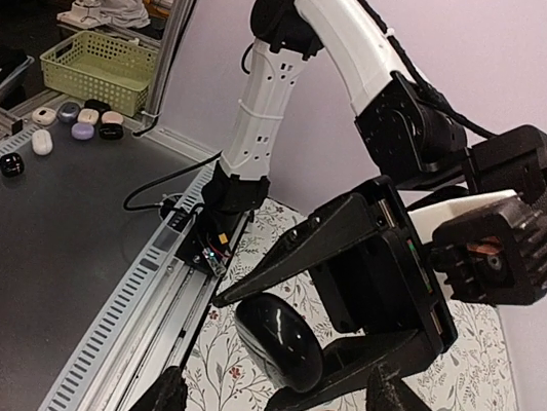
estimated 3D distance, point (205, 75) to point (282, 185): 11.7 inches
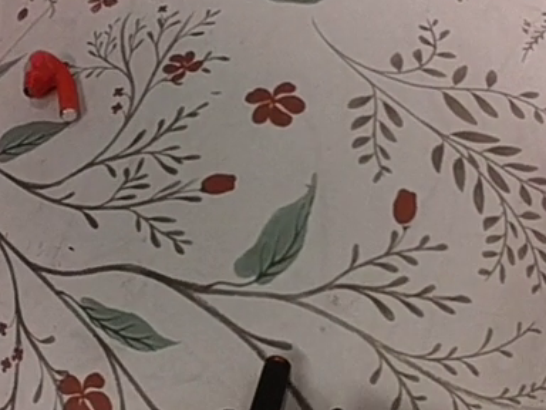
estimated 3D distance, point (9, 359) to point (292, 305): 3.1 inches
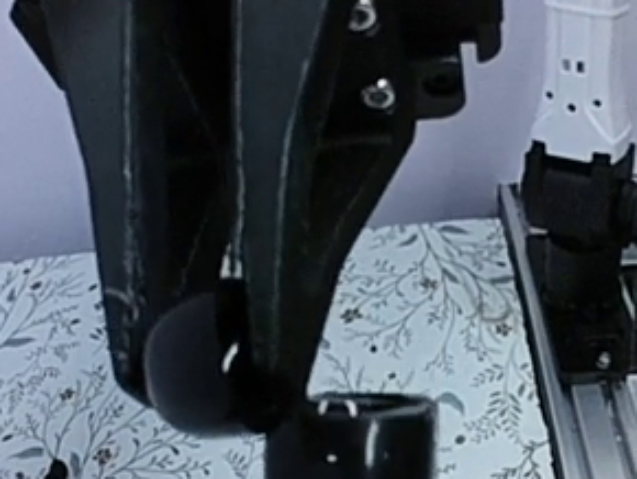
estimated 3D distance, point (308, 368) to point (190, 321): 0.7 inches
